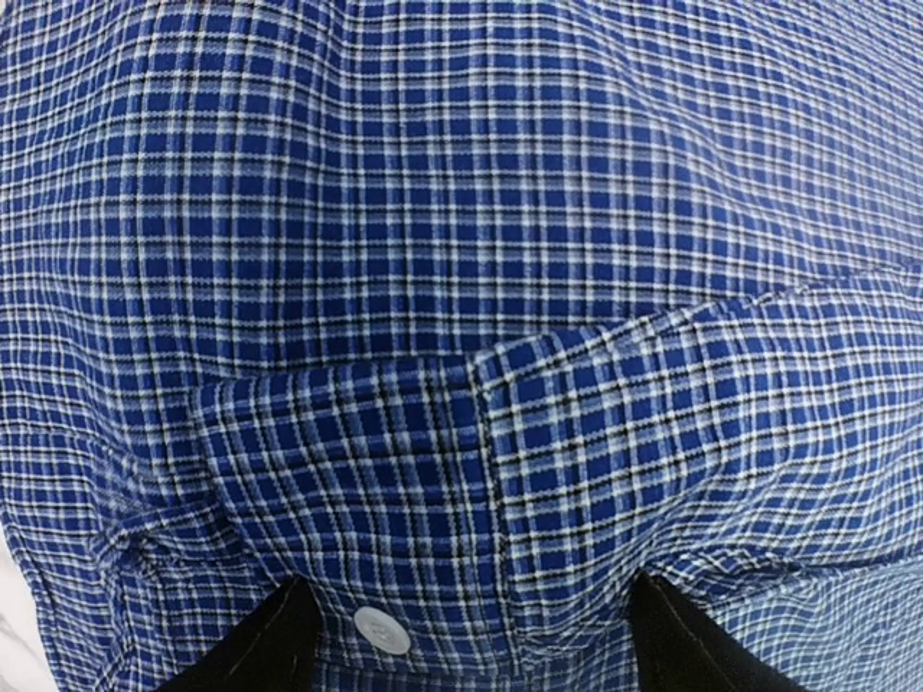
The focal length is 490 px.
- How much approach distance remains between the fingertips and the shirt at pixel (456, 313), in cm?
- 2.5 centimeters.
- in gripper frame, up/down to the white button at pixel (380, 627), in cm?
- Down: 0.1 centimeters.
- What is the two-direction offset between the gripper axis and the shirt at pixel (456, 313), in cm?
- Left: 0.4 centimeters, then up: 5.6 centimeters.
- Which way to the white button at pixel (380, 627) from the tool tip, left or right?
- Left.
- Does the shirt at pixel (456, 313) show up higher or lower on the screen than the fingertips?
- Higher.
